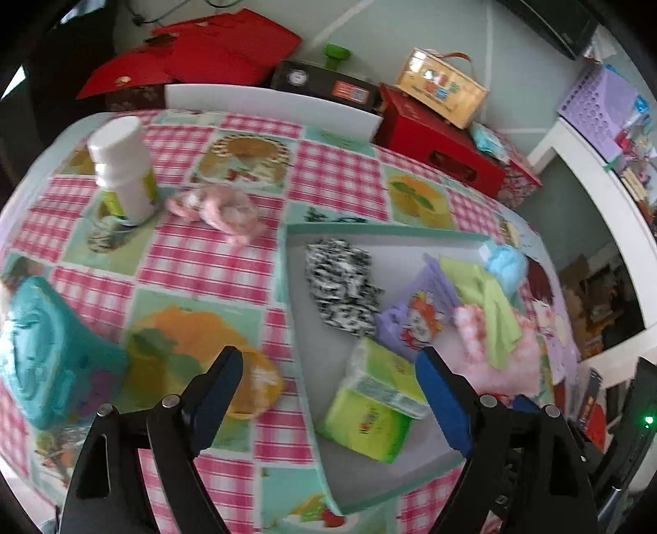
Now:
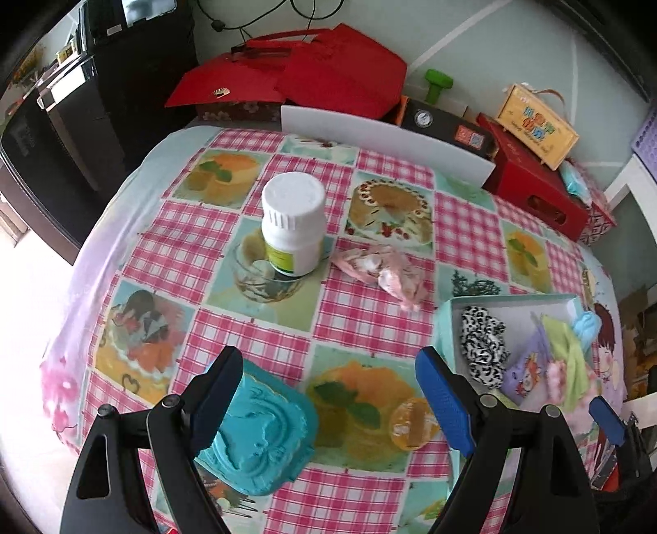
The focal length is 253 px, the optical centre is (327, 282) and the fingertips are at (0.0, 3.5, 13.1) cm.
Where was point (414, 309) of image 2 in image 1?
[240, 241]
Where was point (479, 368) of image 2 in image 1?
[334, 309]
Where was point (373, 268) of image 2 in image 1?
[195, 201]
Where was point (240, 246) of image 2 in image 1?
[97, 206]
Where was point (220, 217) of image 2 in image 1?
[88, 184]
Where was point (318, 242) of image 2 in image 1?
[139, 179]
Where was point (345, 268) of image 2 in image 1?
[173, 208]
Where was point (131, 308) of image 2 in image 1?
[12, 275]
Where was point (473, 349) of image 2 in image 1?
[319, 283]
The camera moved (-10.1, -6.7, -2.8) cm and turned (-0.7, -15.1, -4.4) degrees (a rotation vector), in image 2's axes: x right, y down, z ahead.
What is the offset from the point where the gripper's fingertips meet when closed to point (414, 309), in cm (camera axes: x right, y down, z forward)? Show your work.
Match in image 1: (240, 241)
Lens distortion: too large to triangulate
Depth ≈ 24.2 cm
Right of the camera ≈ 8.7 cm
Down from the camera ≈ 2.6 cm
Offset = (right, down, depth) - fingertips = (8.7, 2.6, 24.2) - (0.0, 3.5, 13.1) = (8.7, -0.9, 11.1) cm
Between the fingers? no
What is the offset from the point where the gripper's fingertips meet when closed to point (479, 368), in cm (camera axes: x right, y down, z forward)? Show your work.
Match in image 1: (334, 309)
Lens distortion: too large to triangulate
Depth ≈ 21.3 cm
Right of the camera ≈ 15.6 cm
Down from the camera ≈ 8.8 cm
Offset = (right, down, depth) - fingertips = (15.6, 8.8, 21.3) - (0.0, 3.5, 13.1) = (15.6, 5.3, 8.2) cm
Between the fingers? no
